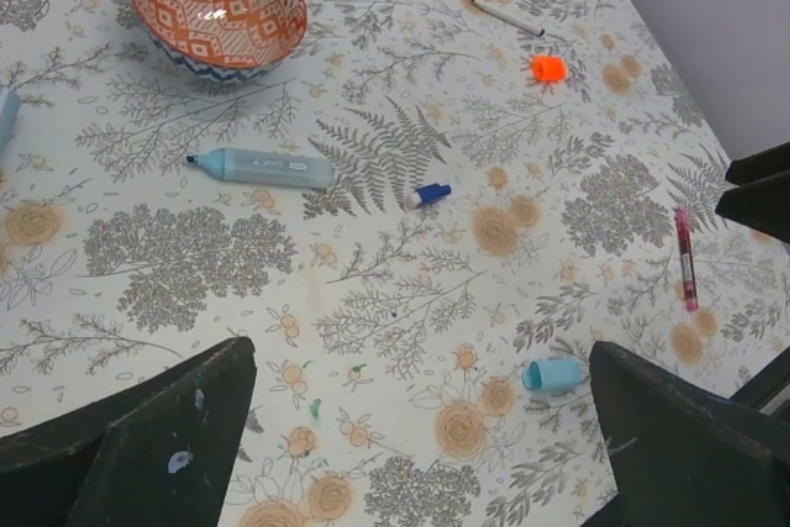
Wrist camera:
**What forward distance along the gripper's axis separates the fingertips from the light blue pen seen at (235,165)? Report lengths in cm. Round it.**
24 centimetres

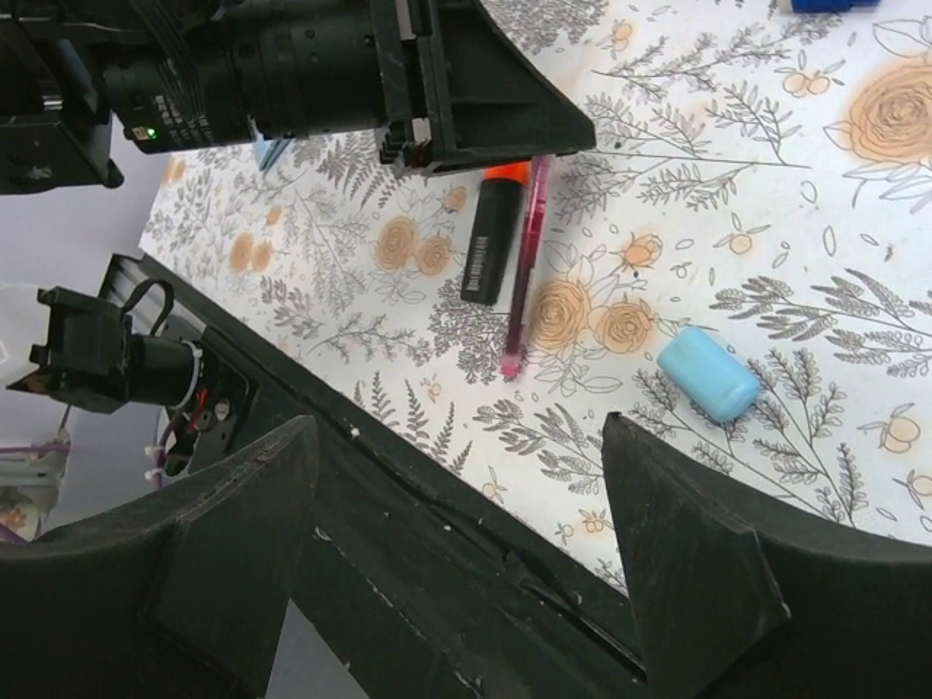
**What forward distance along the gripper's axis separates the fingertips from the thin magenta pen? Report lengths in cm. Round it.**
16 centimetres

